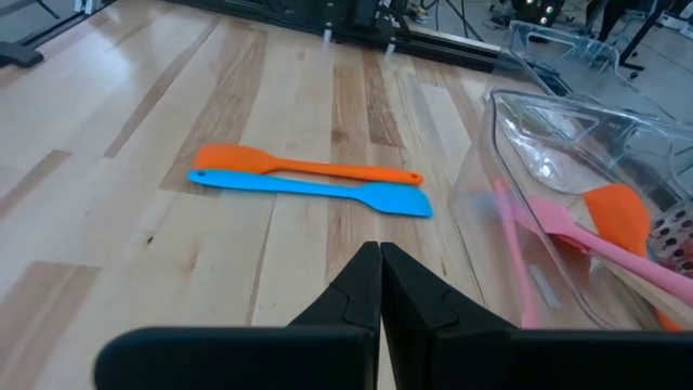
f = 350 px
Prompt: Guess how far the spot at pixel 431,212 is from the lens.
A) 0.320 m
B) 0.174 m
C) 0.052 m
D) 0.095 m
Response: A

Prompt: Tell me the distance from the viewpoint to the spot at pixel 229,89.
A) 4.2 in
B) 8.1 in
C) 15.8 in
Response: C

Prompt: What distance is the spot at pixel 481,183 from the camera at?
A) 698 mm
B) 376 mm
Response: B

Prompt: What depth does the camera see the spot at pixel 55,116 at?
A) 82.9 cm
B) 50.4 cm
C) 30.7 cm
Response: C

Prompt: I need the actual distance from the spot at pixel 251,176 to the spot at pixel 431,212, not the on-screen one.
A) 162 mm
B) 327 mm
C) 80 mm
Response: A

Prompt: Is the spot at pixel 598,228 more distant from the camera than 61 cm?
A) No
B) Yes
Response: A

